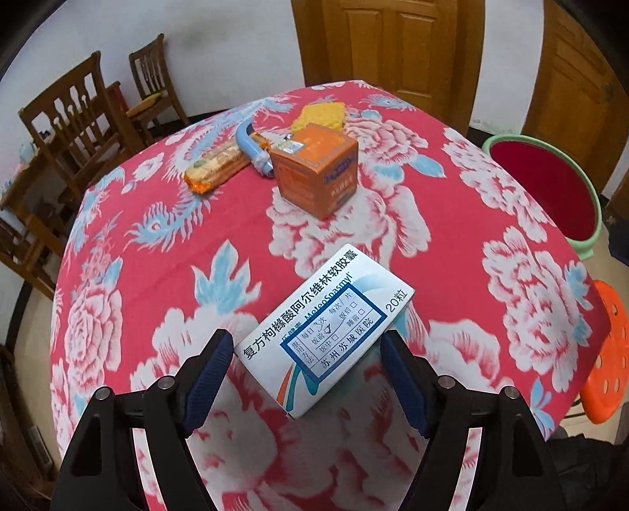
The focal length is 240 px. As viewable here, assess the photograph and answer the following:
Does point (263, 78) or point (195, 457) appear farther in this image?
point (263, 78)

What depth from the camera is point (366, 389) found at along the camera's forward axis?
116mm

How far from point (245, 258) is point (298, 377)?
0.310 ft

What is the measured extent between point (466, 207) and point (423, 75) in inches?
59.06

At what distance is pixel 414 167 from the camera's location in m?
0.20

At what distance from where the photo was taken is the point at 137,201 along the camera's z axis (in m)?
0.24

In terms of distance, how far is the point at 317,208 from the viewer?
0.17m

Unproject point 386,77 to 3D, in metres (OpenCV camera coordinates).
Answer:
(0.478, -1.192, 1.103)

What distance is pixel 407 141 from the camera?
225 mm

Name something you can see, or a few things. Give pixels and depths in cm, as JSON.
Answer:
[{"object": "red floral tablecloth", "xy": [157, 251], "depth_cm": 18.6}, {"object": "orange box", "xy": [317, 173], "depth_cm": 13.6}, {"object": "yellow sponge", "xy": [319, 114], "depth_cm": 24.8}, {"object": "snack packet", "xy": [216, 167], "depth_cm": 20.4}, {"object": "blue tube", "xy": [252, 147], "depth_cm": 19.9}]

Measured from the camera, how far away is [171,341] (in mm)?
142

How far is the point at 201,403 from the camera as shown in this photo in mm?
73

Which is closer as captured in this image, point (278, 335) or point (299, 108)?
point (278, 335)

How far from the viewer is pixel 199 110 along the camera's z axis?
1.42 meters

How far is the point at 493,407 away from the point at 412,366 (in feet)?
0.12

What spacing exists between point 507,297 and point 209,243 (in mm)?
228

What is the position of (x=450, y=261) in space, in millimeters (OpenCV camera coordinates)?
(98, -5, 147)

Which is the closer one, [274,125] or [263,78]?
[274,125]
